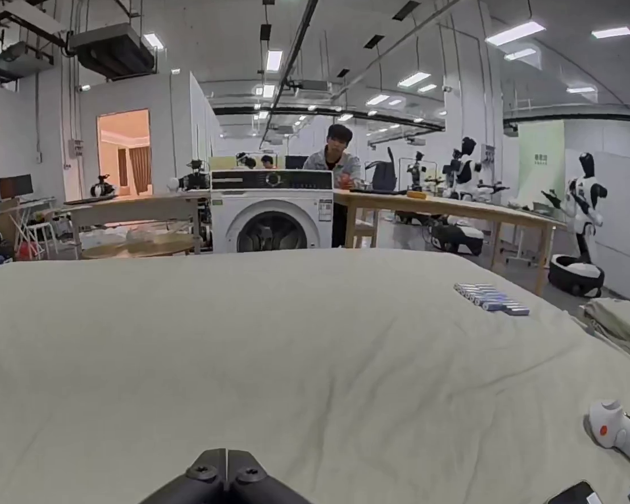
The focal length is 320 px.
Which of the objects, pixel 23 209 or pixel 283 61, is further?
pixel 283 61

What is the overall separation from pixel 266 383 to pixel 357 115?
852.9 cm

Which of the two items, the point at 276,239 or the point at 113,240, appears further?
the point at 113,240

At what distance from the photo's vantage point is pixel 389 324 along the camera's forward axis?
1.817ft

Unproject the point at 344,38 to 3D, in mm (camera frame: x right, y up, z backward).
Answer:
(1209, 6029, -8144)

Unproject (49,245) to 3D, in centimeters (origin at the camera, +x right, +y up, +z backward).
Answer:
(-375.9, 25.6, -358.2)

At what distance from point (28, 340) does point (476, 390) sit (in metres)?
0.691

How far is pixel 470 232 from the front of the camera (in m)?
4.166

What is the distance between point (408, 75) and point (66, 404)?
874.2 centimetres

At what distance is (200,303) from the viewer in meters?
0.587

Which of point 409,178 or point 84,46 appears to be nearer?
point 84,46

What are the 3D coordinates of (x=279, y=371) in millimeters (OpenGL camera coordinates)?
(-42, -152, -393)

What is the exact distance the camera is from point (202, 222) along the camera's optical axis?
5.730 feet

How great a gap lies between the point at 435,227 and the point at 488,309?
399.7 cm

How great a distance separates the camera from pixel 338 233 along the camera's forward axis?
1.743m

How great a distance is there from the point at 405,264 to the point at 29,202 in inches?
202.52

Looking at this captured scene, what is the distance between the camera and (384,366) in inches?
16.68

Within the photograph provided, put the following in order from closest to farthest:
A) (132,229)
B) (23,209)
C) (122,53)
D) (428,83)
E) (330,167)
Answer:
(132,229) < (330,167) < (23,209) < (122,53) < (428,83)

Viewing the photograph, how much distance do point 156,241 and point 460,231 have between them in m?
3.695

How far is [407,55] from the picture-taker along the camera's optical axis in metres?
6.988

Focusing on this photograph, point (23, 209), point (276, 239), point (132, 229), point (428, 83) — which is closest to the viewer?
point (276, 239)

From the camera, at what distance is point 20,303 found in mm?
502

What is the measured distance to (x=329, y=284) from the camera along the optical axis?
746mm
